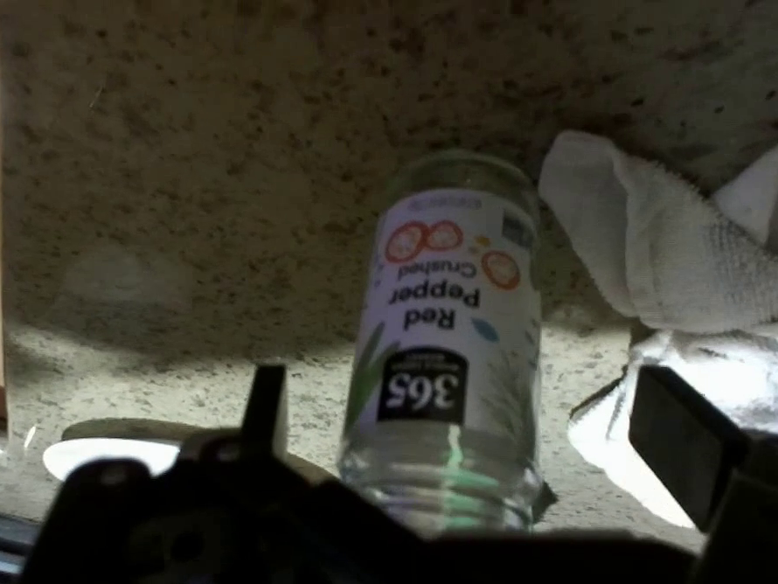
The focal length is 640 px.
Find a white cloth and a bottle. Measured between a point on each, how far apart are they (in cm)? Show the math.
White cloth: at (749, 269), depth ≈ 17.6 cm
Bottle: at (439, 444), depth ≈ 13.4 cm
Gap in the image plane ≈ 10.0 cm
Depth gap = 17.6 − 13.4 = 4.2 cm
Distance = √(gap in the image plane² + depth gap²) = √(10.0² + 4.2²) = 10.8 cm
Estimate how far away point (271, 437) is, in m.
0.12
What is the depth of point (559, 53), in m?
0.15
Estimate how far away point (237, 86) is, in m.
0.17
